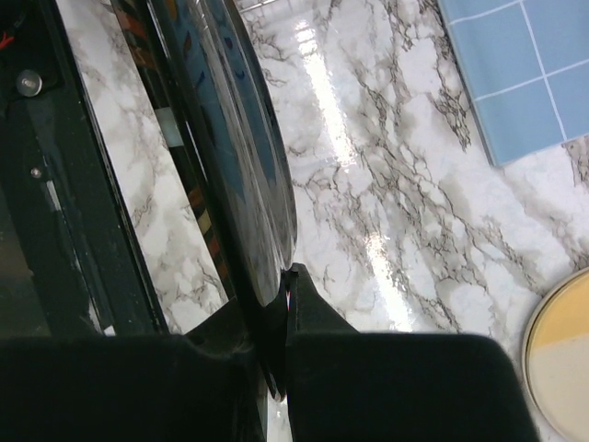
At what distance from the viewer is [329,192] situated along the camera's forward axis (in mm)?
397

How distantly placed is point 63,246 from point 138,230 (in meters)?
0.093

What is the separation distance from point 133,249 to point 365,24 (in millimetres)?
360

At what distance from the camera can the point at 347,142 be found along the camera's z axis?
1.288 ft

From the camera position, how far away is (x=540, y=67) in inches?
14.63

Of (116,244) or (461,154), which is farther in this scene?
(116,244)

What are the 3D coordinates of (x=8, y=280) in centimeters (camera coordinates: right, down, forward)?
(-34.6, 6.9, 42.8)

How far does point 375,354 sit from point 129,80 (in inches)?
17.98

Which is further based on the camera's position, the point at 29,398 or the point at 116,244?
the point at 116,244

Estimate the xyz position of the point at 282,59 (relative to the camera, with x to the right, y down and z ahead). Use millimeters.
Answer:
(-16, -178, 393)

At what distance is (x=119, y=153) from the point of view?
41.2 centimetres

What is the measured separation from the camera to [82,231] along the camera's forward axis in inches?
16.53

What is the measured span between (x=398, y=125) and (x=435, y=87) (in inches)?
2.19

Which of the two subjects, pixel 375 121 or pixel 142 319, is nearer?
pixel 375 121

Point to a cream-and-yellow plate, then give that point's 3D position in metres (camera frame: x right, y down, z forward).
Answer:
(561, 360), at (0.280, 0.146, 0.378)

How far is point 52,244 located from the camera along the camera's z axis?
1.381ft

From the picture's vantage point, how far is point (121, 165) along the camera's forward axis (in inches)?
16.23

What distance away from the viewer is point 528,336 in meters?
0.379
